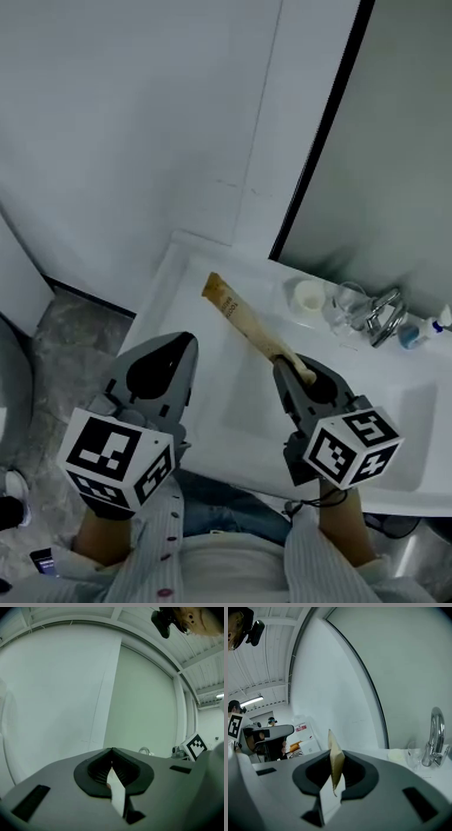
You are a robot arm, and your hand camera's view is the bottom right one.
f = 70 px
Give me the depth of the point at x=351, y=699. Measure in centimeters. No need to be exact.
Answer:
Around 40 centimeters.
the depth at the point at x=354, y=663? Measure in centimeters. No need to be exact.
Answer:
The depth is 35 centimeters.
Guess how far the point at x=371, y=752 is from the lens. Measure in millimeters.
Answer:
Its depth is about 359 millimeters.
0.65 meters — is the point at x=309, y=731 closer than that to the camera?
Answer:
No.
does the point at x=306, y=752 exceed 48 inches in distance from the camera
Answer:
No.
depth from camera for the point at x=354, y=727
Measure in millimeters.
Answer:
Roughly 442 millimeters from the viewpoint.
